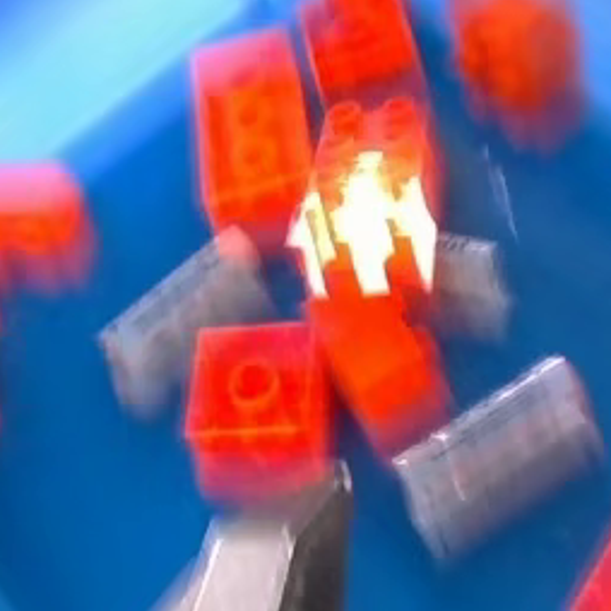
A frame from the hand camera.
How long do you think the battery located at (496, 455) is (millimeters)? 45 millimeters
